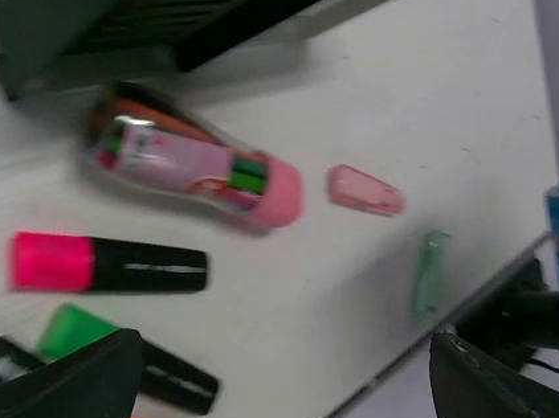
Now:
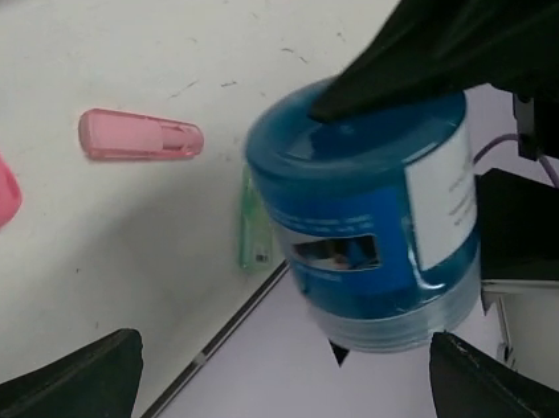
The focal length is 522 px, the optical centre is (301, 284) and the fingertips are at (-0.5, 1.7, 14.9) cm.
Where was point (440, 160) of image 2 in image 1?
out of view
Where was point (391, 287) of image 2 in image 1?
out of view
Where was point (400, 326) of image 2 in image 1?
out of view
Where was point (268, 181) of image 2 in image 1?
out of view
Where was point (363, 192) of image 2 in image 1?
out of view
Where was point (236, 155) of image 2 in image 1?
[421, 222]
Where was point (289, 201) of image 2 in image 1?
out of view
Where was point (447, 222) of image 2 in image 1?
out of view
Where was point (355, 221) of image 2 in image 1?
out of view
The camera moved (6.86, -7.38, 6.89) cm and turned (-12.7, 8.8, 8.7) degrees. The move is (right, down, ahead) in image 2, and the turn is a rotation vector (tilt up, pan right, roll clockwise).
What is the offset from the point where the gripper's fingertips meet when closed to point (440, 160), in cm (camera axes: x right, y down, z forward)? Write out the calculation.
Match in image 1: out of view, so can't triangulate
Estimated depth ≈ 13.1 cm
Right of the camera = (x − centre x) × depth ÷ focal length = (440 − 301) × 13.1 ÷ 522 = 3.5 cm
Down from the camera = (y − centre y) × depth ÷ focal length = (160 − 284) × 13.1 ÷ 522 = -3.1 cm
Offset = (right, down, depth) − fingertips = (3.5, -3.1, 13.1) − (-0.5, 1.7, 14.9) = (4.0, -4.8, -1.8) cm
Would closing now pinch that exact spot? no
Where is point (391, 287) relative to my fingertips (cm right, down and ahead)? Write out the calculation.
Match in image 1: out of view, so can't triangulate
Estimated depth ≈ 15.3 cm
Right of the camera = (x − centre x) × depth ÷ focal length = (391 − 301) × 15.3 ÷ 522 = 2.6 cm
Down from the camera = (y − centre y) × depth ÷ focal length = (287 − 284) × 15.3 ÷ 522 = 0.1 cm
Offset = (right, down, depth) − fingertips = (2.6, 0.1, 15.3) − (-0.5, 1.7, 14.9) = (3.1, -1.6, 0.4) cm
Would closing now pinch that exact spot? maybe
